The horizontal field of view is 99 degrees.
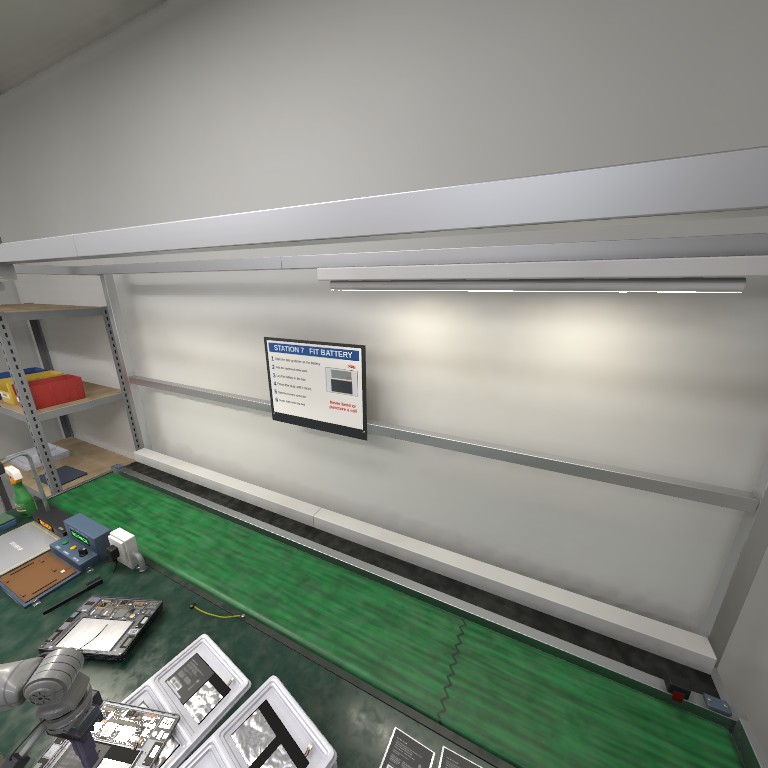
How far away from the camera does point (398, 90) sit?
3.086 feet

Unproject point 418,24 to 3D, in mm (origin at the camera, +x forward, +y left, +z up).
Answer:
(878, -92, 963)

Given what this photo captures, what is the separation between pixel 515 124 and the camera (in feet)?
2.77

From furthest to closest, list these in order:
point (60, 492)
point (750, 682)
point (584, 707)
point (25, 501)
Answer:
point (60, 492) > point (25, 501) > point (750, 682) > point (584, 707)

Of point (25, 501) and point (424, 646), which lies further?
point (25, 501)

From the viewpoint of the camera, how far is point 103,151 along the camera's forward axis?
1.54 metres

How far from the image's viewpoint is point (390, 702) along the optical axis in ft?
2.59

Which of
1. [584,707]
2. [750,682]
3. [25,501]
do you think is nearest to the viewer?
[584,707]

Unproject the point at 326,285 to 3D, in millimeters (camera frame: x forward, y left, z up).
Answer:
(1212, 213, 364)

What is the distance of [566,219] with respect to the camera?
10.30 inches

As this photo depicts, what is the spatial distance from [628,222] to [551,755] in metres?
1.03

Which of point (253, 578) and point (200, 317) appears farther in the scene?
point (200, 317)

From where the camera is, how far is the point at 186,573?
1.14 meters

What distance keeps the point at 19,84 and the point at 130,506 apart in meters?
2.22

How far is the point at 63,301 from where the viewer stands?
6.768 ft

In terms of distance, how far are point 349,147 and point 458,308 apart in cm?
62.0

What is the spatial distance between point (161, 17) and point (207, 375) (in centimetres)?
138.5

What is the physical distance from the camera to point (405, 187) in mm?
1002

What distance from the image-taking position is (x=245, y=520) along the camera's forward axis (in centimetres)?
137.5

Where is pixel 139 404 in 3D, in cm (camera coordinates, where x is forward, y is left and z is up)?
(185.3, 138.2, -11.6)

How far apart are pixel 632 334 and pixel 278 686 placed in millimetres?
1215

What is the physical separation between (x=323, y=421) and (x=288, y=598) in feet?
1.92

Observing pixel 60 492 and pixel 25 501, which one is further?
pixel 60 492
